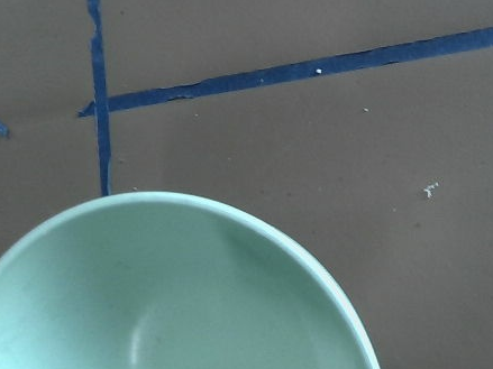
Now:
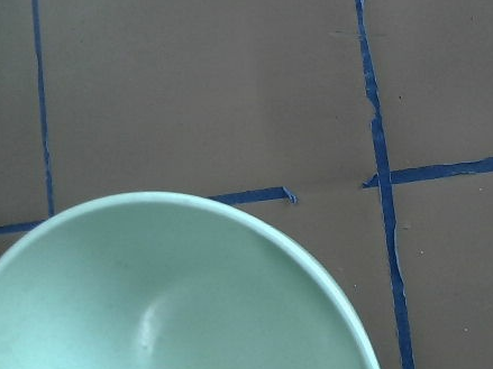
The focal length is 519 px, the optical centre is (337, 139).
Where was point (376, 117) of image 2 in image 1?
[96, 35]
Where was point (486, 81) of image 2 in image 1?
out of view
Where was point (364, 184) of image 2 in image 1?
[80, 113]
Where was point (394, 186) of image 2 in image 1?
[111, 114]
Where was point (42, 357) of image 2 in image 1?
out of view
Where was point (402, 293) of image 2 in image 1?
hidden
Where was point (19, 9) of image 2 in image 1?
out of view
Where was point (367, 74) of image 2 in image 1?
out of view
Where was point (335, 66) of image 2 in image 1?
out of view
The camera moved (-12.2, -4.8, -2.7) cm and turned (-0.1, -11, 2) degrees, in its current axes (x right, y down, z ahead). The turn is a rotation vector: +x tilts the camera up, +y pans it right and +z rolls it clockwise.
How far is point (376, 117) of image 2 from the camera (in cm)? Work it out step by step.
Same point in image 1: (96, 35)
Lens distortion: small
Without the rotation = (96, 35) rotated by (0.1, 11, -2) degrees = (205, 47)
Parallax in x = 205 - 376 = -171 px
Pixels from centre = 205 - 337 = -132 px
Depth = (focal length * move right - pixels from centre * move ahead) / parallax = (519 * (-12.2) - (-132) * (-2.7)) / (-171) = (-6331.8 - 356.4) / (-171) = -6688.2 / (-171) = 39.1 cm
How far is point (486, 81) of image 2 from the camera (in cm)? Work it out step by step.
Same point in image 1: out of view, so can't triangulate
Depth ≈ 35.4 cm
